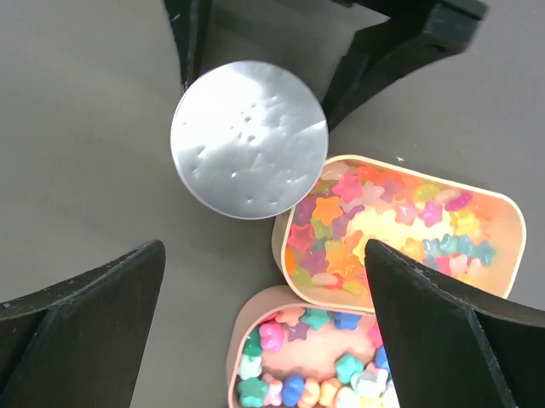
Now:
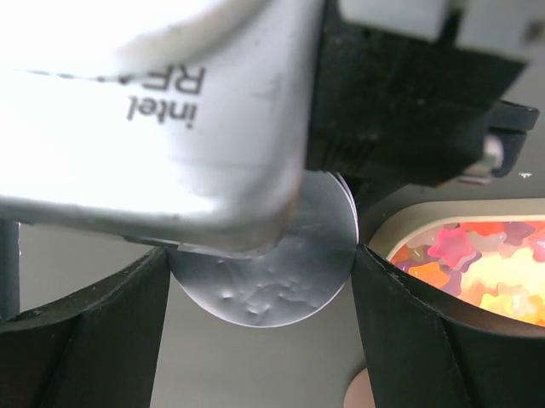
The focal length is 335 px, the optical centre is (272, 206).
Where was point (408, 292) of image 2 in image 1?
on the gripper
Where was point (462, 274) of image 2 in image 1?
[349, 221]
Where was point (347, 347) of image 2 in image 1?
[248, 274]
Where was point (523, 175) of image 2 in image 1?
[398, 159]
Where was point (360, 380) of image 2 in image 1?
[254, 301]
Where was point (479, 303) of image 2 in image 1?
[356, 245]
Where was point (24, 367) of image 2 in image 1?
on the gripper
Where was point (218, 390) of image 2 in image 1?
hidden
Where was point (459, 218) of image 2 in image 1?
[361, 157]
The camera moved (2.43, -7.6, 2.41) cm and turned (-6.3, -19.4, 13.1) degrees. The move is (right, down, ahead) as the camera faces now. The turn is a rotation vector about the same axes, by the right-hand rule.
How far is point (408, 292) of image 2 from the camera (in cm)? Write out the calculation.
In image 1: it moves with the camera, so can't triangulate
Estimated depth ≈ 9.1 cm
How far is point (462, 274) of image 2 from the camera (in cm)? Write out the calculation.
In image 1: (349, 221)
Lens distortion: small
With the camera's turn undone = (349, 221) rotated by (6.3, 19.4, -13.1) degrees = (481, 148)
Disparity in y = 148 - 274 = -126 px
Pixels from centre = 148 - 206 = -58 px
Depth = (focal length · move down - pixels from centre · move ahead) / disparity = (335 · (-7.6) - (-58) · 2.41) / (-126) = (-2546 - (-139.78)) / (-126) = -2406.22 / (-126) = 19.1 cm
